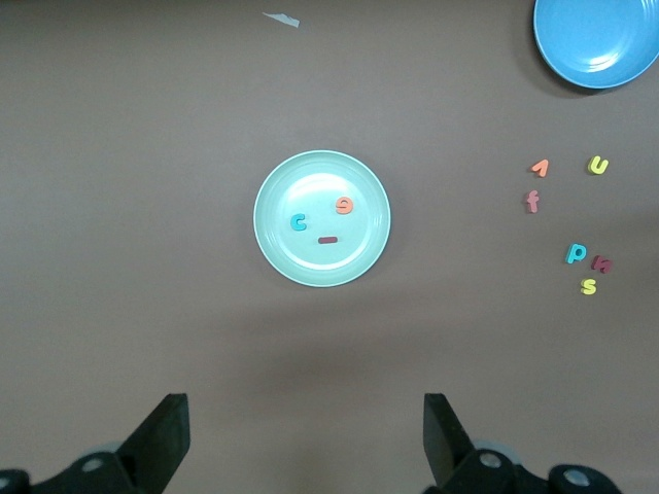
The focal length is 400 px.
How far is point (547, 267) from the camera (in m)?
0.62
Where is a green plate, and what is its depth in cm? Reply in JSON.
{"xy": [362, 257], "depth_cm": 59.3}
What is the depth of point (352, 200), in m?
0.59
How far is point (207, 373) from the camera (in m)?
0.62
